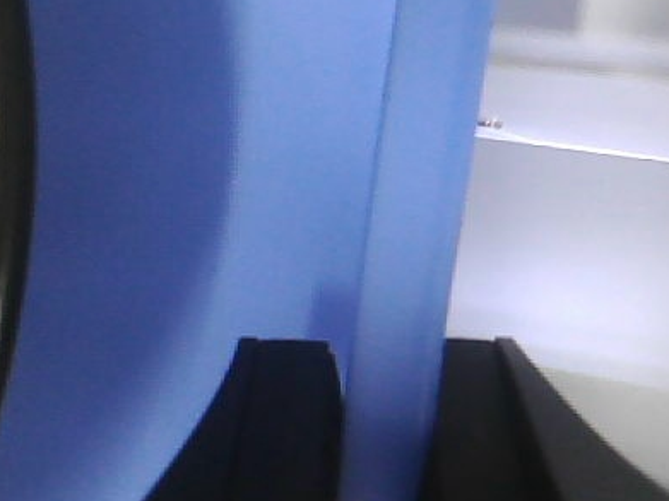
- camera depth of point (76, 0): 18cm.
- point (416, 238) depth from viewpoint: 10cm.
- distance from camera to point (625, 86): 19cm.
- sensor-to-point (541, 91) distance: 20cm.
- depth at point (464, 347): 11cm.
- farther from lens, point (319, 77) or point (498, 142): Point (498, 142).
